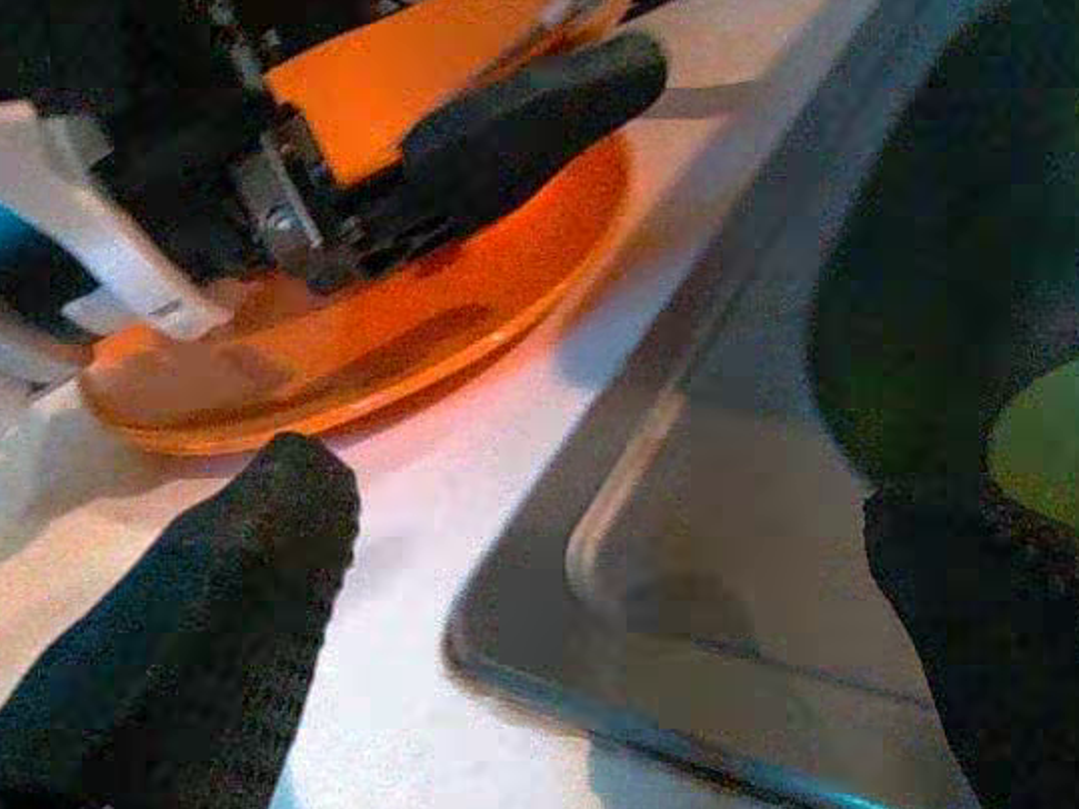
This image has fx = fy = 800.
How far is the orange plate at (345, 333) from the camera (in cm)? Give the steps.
True size ≈ 17.3 cm
Endpoints: (112, 426), (611, 228)
Size in the image = √((611 - 112)² + (426 - 228)²) = 537 px
Distance = focal length × true size / size in the image = 800 × 17.3 / 537 = 25.8 cm
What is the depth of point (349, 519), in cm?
9.7
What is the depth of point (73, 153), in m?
0.141
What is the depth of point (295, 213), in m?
0.182
